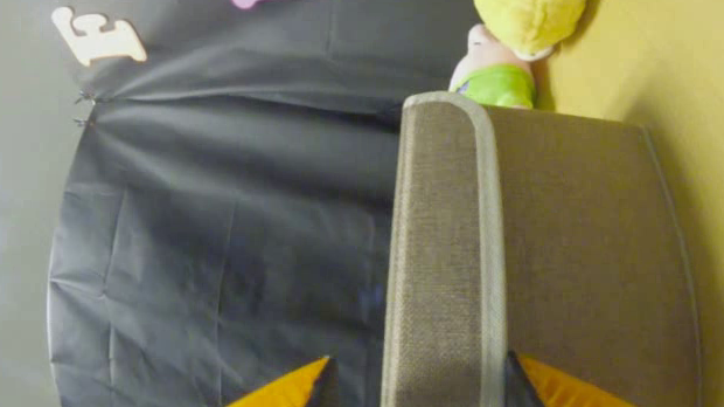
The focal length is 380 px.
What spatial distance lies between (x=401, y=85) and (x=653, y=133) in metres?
0.744

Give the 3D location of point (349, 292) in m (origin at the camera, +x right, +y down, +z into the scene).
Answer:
(-0.033, 0.238, 0.872)

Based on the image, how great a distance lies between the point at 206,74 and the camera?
38.34 inches

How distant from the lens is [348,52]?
85.1 cm

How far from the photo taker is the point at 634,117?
0.235m

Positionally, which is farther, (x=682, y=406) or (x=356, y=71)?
(x=356, y=71)

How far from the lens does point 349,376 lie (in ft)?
2.654

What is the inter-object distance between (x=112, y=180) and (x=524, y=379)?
130.1 cm

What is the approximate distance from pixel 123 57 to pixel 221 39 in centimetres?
39.5

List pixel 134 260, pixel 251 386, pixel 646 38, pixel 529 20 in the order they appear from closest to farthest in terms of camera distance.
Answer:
pixel 646 38, pixel 529 20, pixel 251 386, pixel 134 260

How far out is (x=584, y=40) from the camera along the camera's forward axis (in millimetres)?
296

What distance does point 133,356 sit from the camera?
888 millimetres

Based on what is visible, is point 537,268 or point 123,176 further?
point 123,176

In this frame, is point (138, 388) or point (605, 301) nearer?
point (605, 301)

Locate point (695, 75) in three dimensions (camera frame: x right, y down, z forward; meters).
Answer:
(0.204, -0.097, 0.159)

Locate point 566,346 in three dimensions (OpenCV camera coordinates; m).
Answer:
(0.090, 0.075, 0.144)

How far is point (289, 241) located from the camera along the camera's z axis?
36.44 inches

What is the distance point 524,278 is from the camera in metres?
0.160

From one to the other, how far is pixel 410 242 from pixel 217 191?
93.0 centimetres

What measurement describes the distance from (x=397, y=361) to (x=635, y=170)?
19.7 centimetres

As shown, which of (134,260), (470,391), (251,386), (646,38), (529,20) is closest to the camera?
(470,391)

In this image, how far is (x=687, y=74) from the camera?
167 millimetres

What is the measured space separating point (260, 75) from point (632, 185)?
37.31 inches
